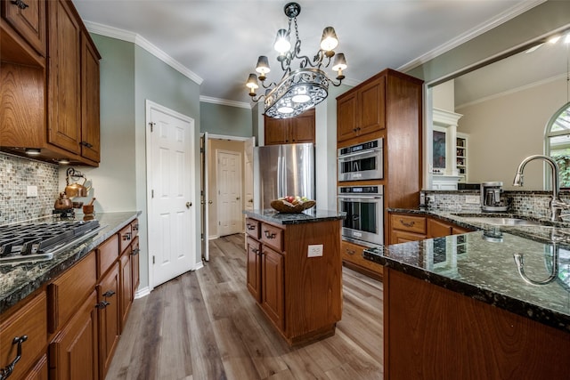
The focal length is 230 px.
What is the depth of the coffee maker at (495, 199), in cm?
206.8
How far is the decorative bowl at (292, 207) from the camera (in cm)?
187.0
